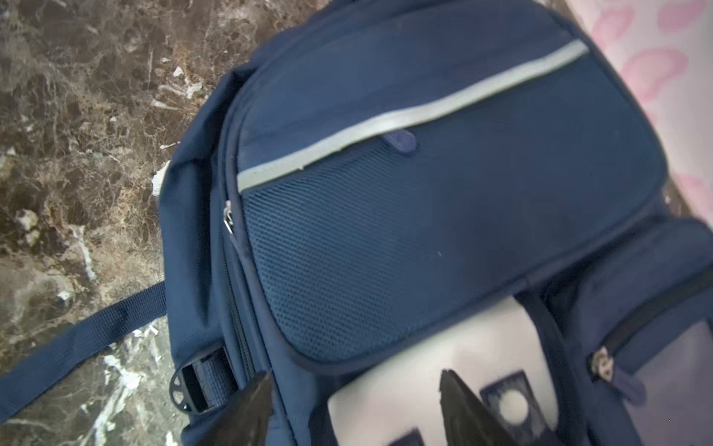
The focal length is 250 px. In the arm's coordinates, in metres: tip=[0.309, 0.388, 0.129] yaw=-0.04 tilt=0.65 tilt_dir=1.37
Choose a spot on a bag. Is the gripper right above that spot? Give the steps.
Bag: pixel (424, 212)
Spot straight below the gripper: (345, 350)
Error right in the picture: about 0.043 m
Error up in the picture: about 0.062 m
Picture right, in the arm's axes = (cos(yaw), sin(yaw)) = (cos(-0.04), sin(-0.04)) = (0.999, -0.040)
Picture up, in the arm's axes = (-sin(yaw), cos(yaw)) = (0.040, 0.999)
Move = error right * picture right + error up * picture up = 0.043 * (0.999, -0.040) + 0.062 * (0.040, 0.999) = (0.045, 0.060) m
Goal = tip + move = (0.309, 0.388) + (0.045, 0.060) = (0.354, 0.448) m
Distance to move = sqrt(0.045^2 + 0.060^2) = 0.075 m
Lined up (within 0.02 m)? 0.075 >= 0.02, so no
